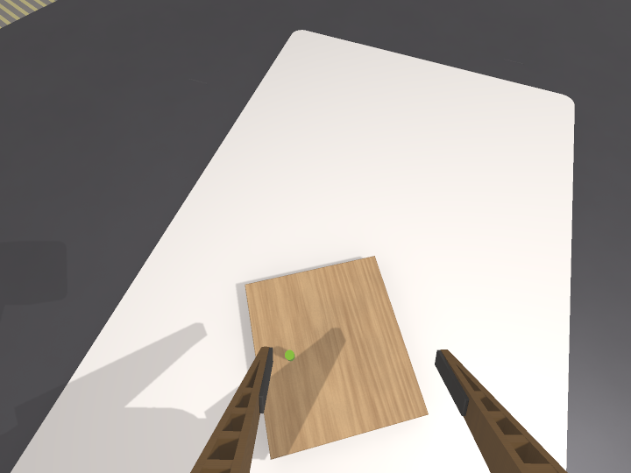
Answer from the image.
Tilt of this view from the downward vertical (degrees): 25°
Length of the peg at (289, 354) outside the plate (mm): 12 millimeters
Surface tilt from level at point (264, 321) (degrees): 0°
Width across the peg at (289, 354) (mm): 6 millimeters
